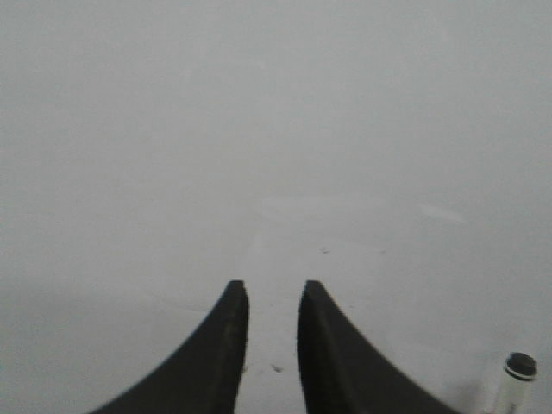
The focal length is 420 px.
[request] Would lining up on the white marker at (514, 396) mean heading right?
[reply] Yes
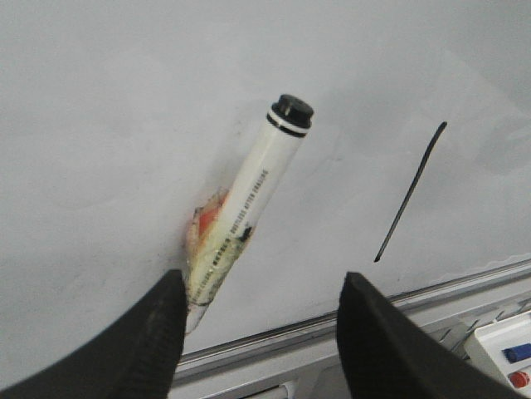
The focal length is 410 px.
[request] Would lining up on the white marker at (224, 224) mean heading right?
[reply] No
